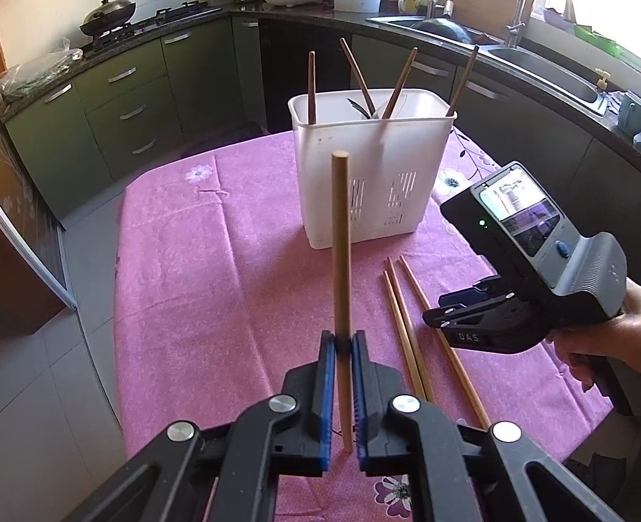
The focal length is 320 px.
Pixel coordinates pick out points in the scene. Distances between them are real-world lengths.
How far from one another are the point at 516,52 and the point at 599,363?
3.778ft

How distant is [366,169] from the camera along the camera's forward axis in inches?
10.95

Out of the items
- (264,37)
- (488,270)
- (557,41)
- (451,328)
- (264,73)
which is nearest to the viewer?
(451,328)

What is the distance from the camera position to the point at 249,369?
10.95 inches

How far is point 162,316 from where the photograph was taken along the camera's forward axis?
0.311 m

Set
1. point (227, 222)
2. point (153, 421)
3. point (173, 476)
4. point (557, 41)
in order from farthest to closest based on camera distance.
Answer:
point (557, 41) → point (227, 222) → point (153, 421) → point (173, 476)

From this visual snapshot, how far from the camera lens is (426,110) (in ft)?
0.942

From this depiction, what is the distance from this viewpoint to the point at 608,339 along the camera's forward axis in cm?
12.1

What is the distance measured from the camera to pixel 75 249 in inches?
52.05

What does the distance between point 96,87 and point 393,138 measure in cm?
157.5

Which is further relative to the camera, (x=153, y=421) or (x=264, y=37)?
(x=264, y=37)

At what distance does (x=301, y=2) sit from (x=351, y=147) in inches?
55.42

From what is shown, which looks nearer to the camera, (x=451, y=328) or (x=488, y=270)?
(x=451, y=328)

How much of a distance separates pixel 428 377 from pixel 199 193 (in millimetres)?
370

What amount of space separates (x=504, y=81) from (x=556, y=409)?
2.429 ft

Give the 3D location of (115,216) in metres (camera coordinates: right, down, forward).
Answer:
(-1.101, -0.238, 1.468)

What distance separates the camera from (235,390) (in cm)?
26.5

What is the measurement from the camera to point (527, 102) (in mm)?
601

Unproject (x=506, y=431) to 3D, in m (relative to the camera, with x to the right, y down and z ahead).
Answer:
(0.045, 0.042, 0.061)

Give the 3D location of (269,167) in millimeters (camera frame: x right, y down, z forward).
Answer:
(-75, -136, 457)

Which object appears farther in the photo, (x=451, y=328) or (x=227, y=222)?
(x=227, y=222)

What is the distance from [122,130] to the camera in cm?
134.2

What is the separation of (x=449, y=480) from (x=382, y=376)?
0.044 meters
